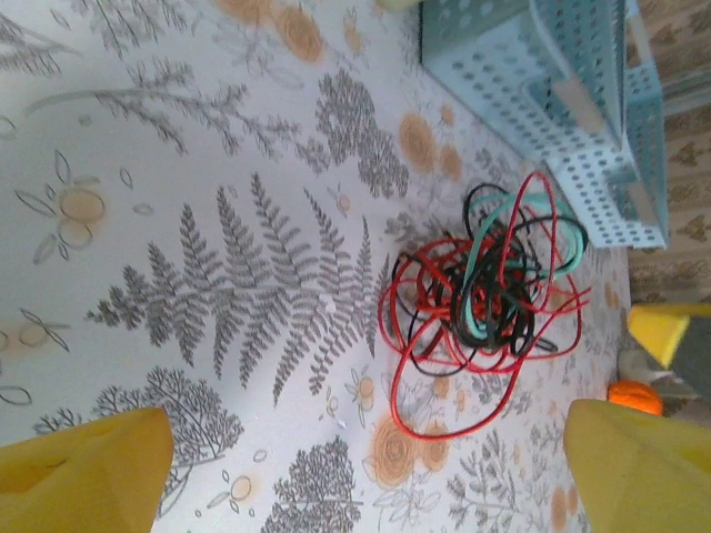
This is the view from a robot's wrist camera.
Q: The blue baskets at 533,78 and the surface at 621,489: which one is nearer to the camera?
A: The surface at 621,489, it seems.
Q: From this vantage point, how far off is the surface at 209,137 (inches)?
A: Maybe 7.1 inches.
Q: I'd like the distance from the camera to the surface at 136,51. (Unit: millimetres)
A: It's roughly 161 millimetres from the lens.
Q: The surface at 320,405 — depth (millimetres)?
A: I'd say 207 millimetres.
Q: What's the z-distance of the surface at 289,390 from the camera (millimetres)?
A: 194 millimetres or so.
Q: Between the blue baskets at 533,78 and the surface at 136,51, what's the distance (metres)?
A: Roughly 0.251 metres.
